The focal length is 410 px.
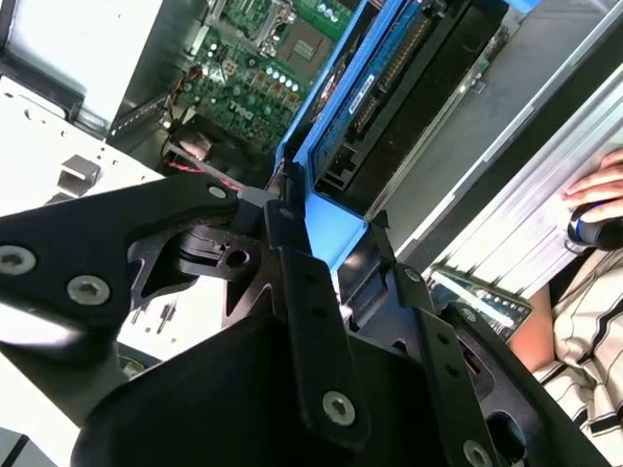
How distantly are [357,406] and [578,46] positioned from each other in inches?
11.46

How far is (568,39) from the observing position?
11.23 inches

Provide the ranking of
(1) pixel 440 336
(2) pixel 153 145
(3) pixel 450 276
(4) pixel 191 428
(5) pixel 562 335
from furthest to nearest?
1. (5) pixel 562 335
2. (3) pixel 450 276
3. (2) pixel 153 145
4. (1) pixel 440 336
5. (4) pixel 191 428

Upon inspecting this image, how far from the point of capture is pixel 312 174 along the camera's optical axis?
15.8 centimetres

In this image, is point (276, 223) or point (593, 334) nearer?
point (276, 223)

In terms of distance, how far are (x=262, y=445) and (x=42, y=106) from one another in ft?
0.978

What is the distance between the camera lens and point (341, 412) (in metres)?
0.065

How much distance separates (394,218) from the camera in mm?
405

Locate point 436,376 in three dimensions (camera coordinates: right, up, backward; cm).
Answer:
(2.5, -2.9, -8.2)

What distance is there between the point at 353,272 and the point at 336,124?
0.186 feet

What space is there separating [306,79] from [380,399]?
38.5 centimetres

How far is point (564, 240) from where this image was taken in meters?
0.522

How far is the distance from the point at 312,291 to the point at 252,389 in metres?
0.026

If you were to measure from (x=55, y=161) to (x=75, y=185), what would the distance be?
2.05 inches

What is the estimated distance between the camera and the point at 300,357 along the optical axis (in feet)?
0.230

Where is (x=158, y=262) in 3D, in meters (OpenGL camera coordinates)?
(-0.038, -0.007, -0.101)

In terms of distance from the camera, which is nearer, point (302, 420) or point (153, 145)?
point (302, 420)

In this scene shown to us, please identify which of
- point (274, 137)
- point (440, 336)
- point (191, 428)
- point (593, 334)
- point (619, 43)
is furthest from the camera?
point (593, 334)

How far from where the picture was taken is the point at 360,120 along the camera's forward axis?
5.76 inches

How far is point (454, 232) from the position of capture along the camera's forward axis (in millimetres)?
316

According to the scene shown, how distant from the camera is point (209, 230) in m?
0.102

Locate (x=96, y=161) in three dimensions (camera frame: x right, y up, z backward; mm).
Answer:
(-153, 52, -289)
